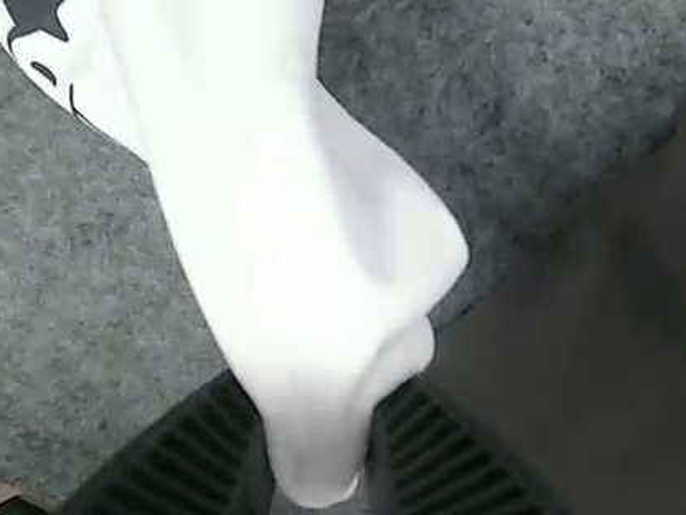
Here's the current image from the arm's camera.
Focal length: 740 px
Operator: Need depth of the dark folded shirt at (662, 370) from the camera.
Robot: Approximately 26.2 cm.
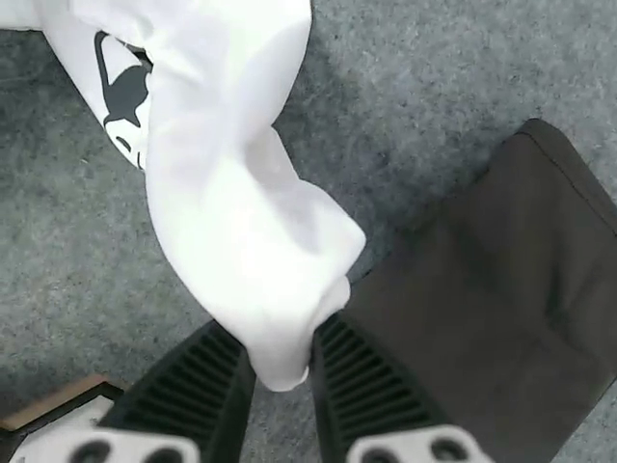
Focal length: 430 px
Operator: Need depth of the dark cloth at (501, 290) from the camera.
Robot: Approximately 26.5 cm.
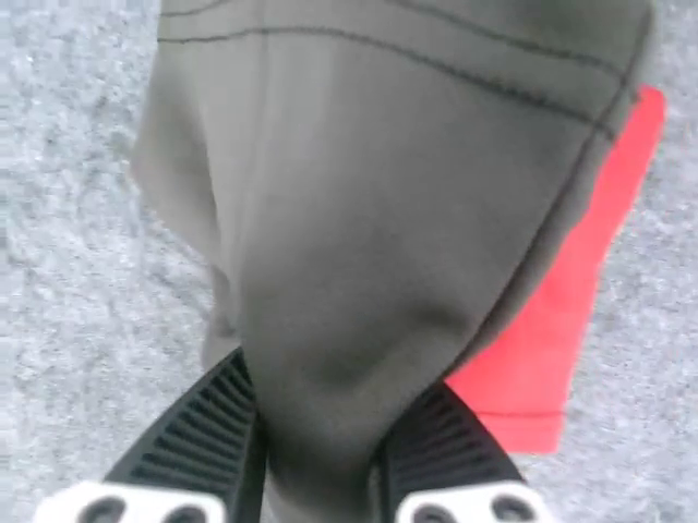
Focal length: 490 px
Operator: Need depth of the red shirt at (556, 328) from the camera.
Robot: Approximately 20.9 cm.
